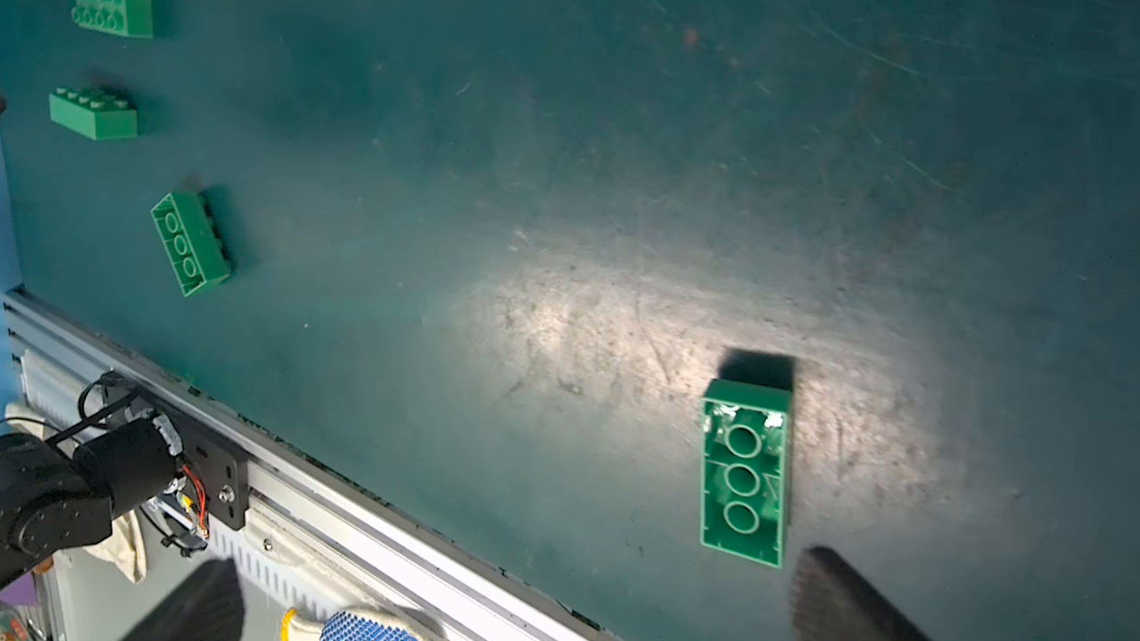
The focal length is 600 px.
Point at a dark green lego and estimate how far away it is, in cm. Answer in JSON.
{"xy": [748, 413], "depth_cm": 23.5}
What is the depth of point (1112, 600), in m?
0.203
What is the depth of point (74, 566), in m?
0.704
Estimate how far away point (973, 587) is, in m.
0.224
